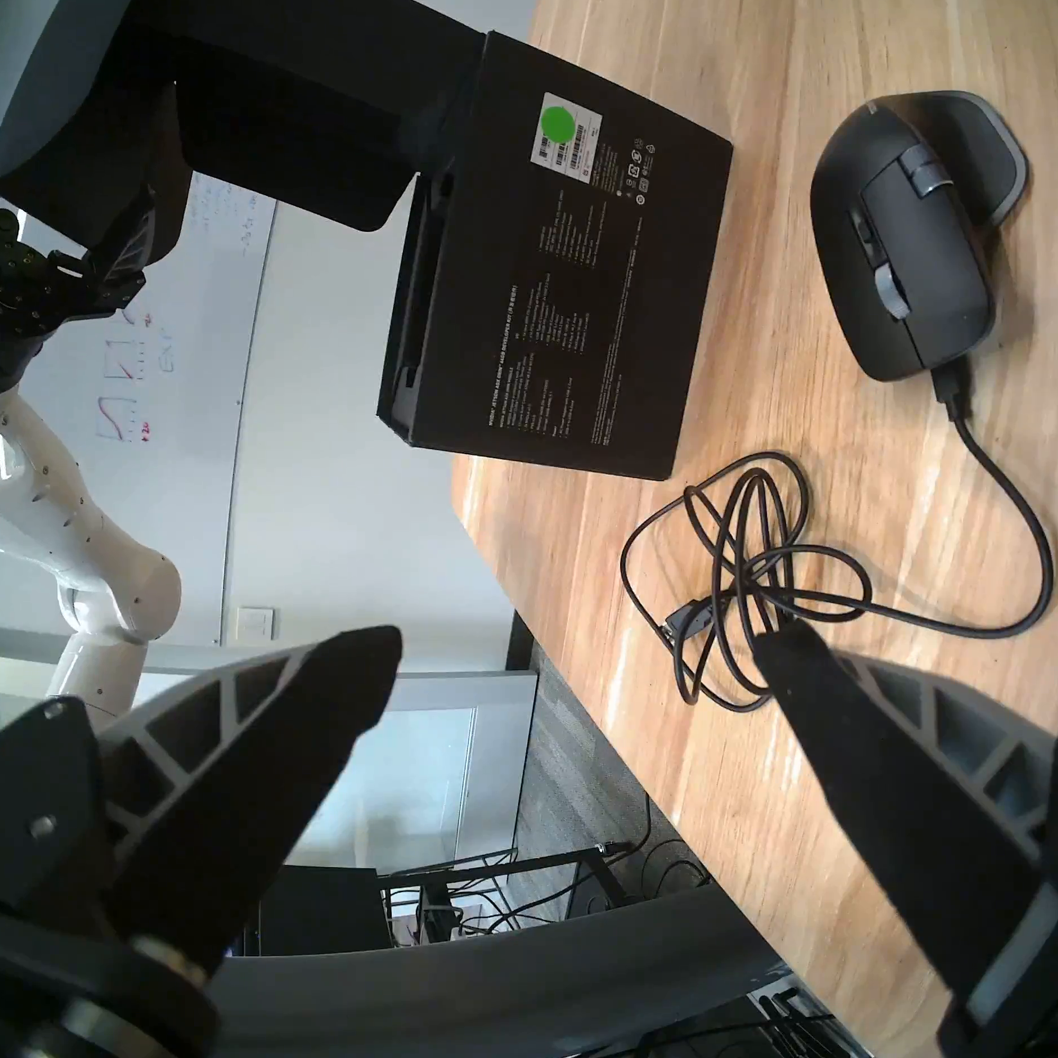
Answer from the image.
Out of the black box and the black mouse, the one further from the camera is the black box.
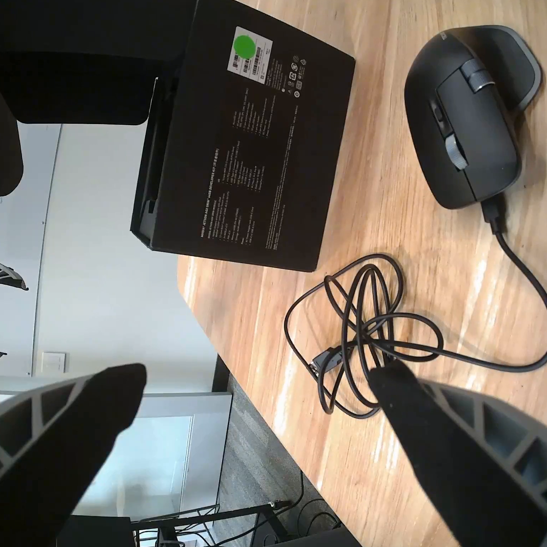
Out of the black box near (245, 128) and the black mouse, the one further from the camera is the black box.
